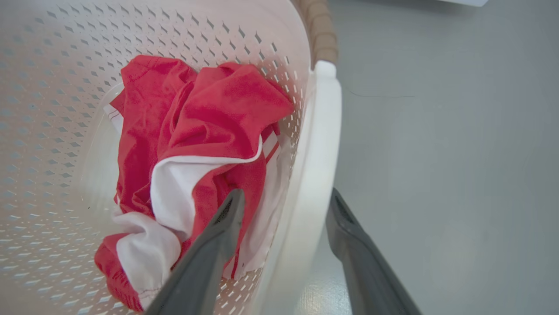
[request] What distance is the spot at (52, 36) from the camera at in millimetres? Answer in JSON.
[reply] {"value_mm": 178}
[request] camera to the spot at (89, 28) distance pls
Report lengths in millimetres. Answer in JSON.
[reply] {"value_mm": 186}
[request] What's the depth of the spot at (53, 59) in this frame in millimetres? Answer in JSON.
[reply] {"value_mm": 192}
